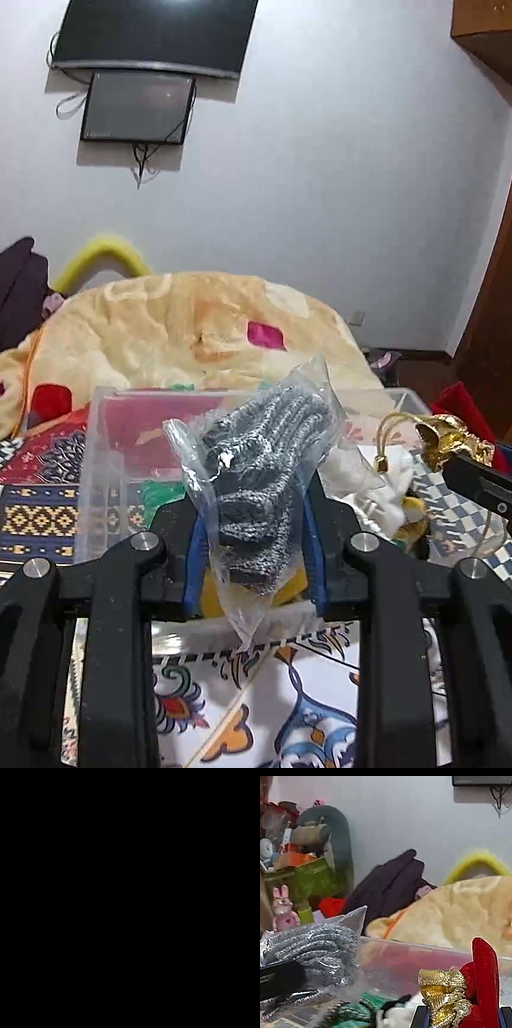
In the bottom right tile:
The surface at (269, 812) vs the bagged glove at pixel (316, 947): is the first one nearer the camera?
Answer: nope
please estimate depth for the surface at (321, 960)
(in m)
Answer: 0.156 m
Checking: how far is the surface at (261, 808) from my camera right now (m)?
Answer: 1.875 m
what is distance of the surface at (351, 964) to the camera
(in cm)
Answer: 15.8 cm
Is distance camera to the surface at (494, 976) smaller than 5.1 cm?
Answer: nope
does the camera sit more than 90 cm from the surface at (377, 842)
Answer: yep
